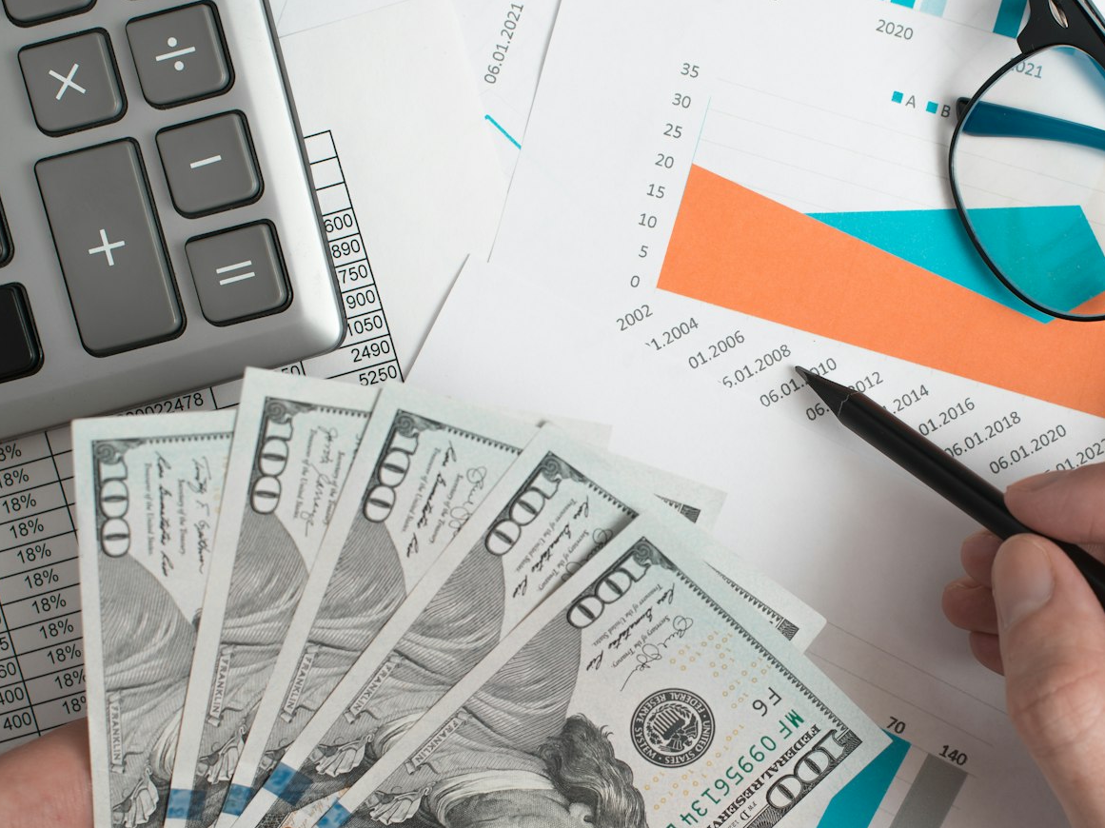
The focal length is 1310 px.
Q: In three-dimensional space, how far apart are the gray function key at (x=109, y=247) and the hundred dollar bill at (x=140, y=628)? I need it in cm. Round it. Format: JSON
A: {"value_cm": 7}
Q: What would the gray function key at (x=109, y=247) measure tip to tip? I need it in cm. Round it. Format: JSON
A: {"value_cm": 4}
Q: Set the gripper width for the gray function key at (x=109, y=247): how wide is it? I need it in cm. Round it. Format: JSON
A: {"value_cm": 2}
